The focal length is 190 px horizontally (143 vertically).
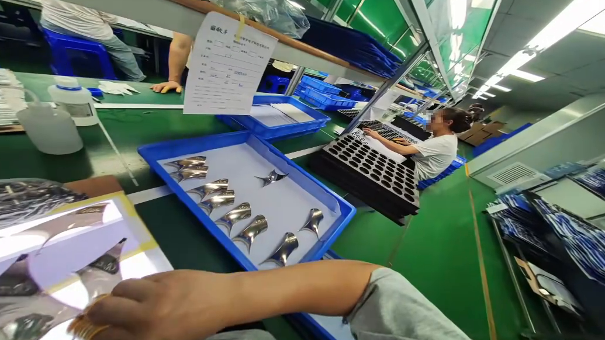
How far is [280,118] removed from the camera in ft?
3.224

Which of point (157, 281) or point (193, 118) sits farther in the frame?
point (193, 118)

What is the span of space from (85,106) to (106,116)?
11.5 cm

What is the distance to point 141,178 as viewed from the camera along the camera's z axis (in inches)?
20.22

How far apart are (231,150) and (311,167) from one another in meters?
0.327

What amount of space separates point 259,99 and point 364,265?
43.84 inches

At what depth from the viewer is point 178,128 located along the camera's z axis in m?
0.779

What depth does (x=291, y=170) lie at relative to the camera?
0.671 meters

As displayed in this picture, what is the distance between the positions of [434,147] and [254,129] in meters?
1.276

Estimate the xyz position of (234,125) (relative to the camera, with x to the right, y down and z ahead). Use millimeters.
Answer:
(-301, -266, 789)

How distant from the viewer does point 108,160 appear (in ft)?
1.729

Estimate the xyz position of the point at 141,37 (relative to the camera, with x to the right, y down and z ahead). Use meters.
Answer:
(-2.394, -2.603, 2.446)

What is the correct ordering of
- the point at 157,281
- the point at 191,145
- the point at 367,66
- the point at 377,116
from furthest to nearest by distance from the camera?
the point at 377,116, the point at 191,145, the point at 367,66, the point at 157,281

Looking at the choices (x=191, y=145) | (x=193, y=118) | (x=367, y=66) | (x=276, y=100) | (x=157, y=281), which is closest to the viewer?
(x=157, y=281)

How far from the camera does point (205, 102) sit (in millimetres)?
336

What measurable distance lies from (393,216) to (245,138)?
2.397 ft

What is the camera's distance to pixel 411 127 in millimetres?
2158

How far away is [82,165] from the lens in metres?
0.529

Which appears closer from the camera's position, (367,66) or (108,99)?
(367,66)

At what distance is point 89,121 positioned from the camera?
1.805 feet

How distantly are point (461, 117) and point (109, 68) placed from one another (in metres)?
3.031

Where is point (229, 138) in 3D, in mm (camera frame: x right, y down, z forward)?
(-281, -162, 697)

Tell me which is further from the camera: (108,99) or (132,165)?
(108,99)
